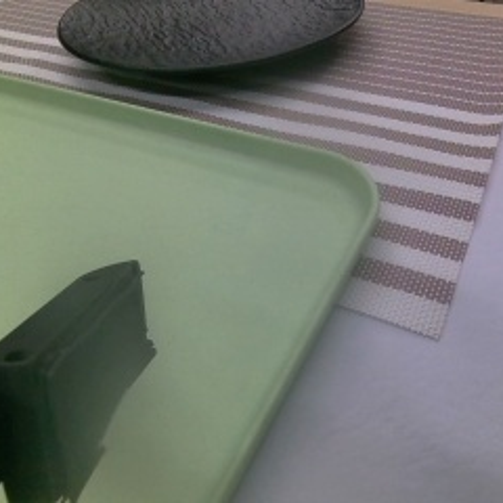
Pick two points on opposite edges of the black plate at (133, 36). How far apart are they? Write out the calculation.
Real span ≈ 17.4 cm
Edge pixels: (59, 36), (332, 36)
Span in the image = 332 - 59 = 273 px
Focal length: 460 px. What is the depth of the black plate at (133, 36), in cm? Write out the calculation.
Depth = focal length * real span / span in the image = 460 * 17.4 / 273 = 29.3 cm
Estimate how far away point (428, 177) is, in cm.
20.6
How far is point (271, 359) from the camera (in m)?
0.144
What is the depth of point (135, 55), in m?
0.288
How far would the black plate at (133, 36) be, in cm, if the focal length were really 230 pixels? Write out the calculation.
Depth = focal length * real span / span in the image = 230 * 17.4 / 273 = 14.7 cm
